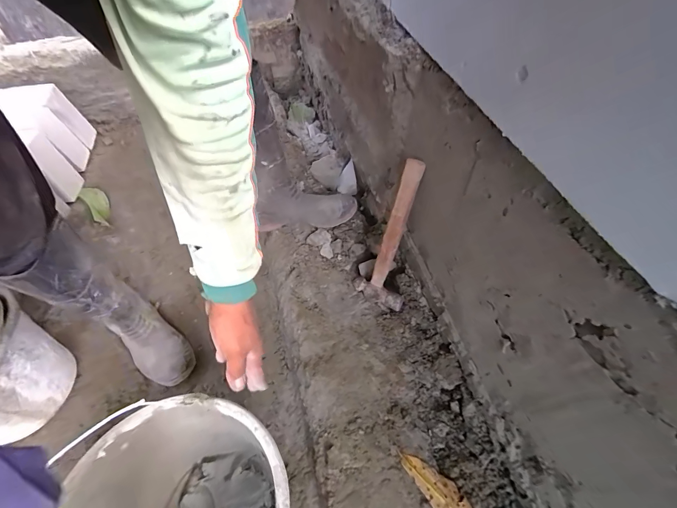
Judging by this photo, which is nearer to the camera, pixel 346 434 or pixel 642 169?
pixel 642 169

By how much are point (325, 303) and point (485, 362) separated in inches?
12.27

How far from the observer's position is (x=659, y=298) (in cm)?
24.6

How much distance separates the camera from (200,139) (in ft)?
0.941

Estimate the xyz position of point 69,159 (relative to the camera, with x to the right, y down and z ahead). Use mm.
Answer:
(-851, -300, 1010)

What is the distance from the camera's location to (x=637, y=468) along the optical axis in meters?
0.290

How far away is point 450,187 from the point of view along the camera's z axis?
0.487m

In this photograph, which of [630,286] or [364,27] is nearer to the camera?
[630,286]

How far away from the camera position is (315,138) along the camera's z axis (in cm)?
111.3

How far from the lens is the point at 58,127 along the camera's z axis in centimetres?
99.7

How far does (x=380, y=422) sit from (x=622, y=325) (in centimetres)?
37.3

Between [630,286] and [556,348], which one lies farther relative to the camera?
[556,348]

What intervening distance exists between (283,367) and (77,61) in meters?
1.194

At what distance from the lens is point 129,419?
450 mm

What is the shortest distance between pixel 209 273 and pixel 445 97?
38.9cm

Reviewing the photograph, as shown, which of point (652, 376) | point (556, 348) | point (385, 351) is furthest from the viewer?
point (385, 351)

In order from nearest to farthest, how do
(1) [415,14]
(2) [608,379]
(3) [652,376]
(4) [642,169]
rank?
(4) [642,169] → (3) [652,376] → (2) [608,379] → (1) [415,14]

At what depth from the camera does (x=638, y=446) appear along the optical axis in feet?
0.936

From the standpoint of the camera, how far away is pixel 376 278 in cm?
63.5

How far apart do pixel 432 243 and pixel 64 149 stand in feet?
3.782

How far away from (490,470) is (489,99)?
0.524 meters

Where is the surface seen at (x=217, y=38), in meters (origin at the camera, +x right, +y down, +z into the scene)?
(-0.095, -0.169, 0.251)

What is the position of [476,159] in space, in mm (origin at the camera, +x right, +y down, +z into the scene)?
(177, -121, 409)
